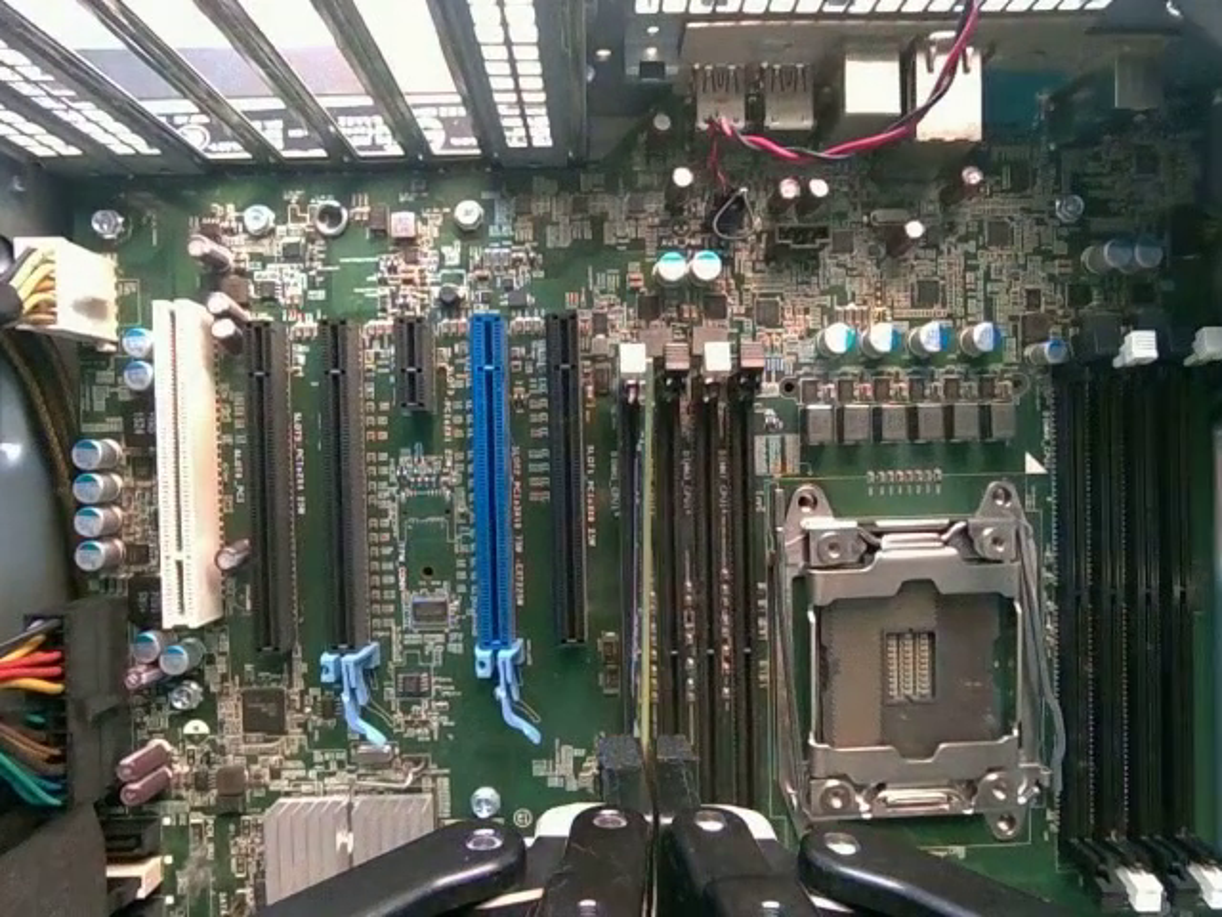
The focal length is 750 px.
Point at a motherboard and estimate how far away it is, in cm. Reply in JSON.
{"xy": [690, 438], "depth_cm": 21.2}
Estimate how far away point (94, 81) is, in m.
0.161
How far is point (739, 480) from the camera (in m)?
0.211
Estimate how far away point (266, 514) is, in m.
0.204
